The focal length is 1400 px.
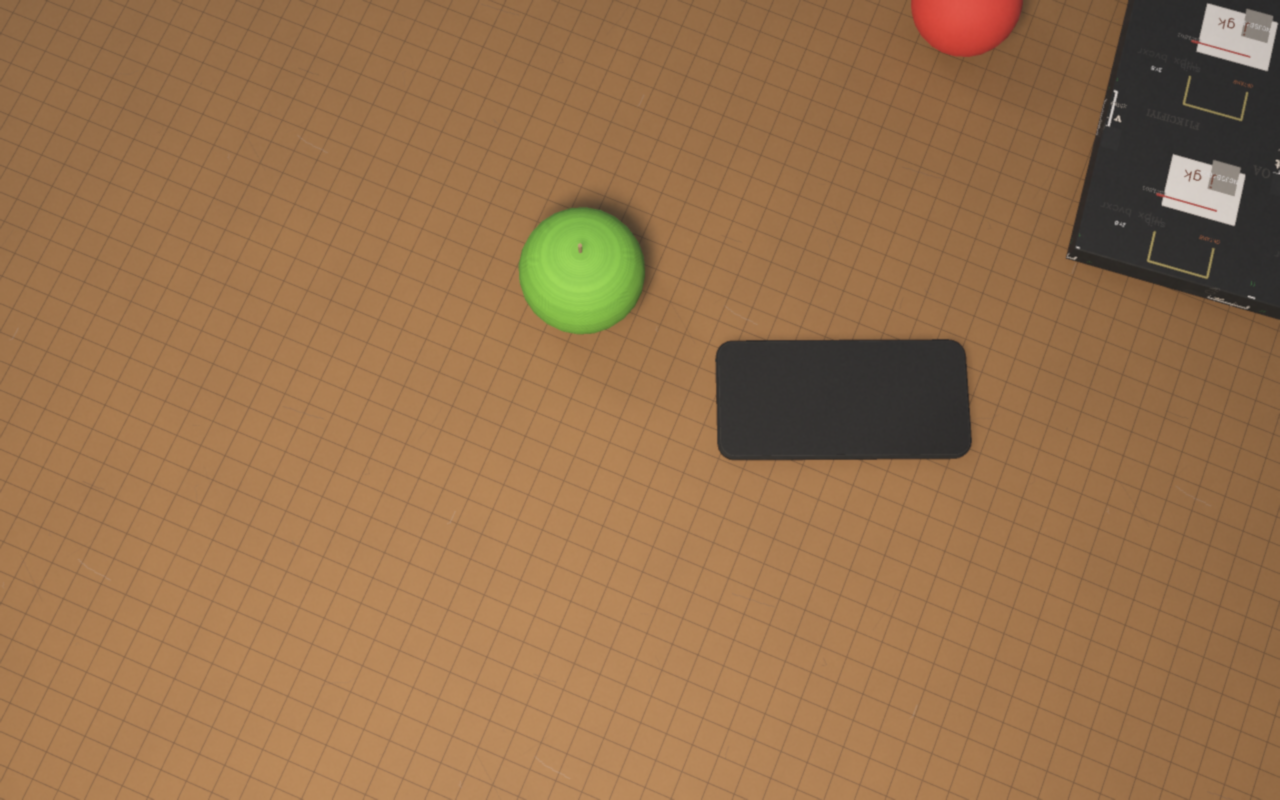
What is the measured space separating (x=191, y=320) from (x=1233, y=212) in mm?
671

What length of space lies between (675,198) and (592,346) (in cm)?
11.4

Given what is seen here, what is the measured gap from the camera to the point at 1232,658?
850mm

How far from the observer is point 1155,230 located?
35.22 inches

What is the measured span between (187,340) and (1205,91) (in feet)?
2.231

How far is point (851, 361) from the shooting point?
883 millimetres

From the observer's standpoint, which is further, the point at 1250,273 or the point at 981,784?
the point at 1250,273

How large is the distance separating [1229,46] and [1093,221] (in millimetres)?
159

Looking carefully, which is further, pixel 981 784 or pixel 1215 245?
pixel 1215 245

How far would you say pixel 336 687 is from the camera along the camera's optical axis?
2.751 feet

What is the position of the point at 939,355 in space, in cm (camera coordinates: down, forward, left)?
(-2.8, 88.5, -19.0)

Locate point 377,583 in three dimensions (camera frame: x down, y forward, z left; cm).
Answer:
(11.2, 85.4, 16.0)

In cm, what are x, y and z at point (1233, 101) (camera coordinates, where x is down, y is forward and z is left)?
(-19.6, 91.7, -38.9)

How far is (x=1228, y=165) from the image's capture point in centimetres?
90.6

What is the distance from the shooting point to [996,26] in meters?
0.894

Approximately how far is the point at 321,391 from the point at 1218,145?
0.600 meters

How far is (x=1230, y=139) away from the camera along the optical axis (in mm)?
911

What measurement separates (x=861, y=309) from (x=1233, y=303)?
23.9 cm

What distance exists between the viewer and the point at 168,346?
0.888 metres

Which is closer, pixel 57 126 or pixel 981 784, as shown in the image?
pixel 981 784

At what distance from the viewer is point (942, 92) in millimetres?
938
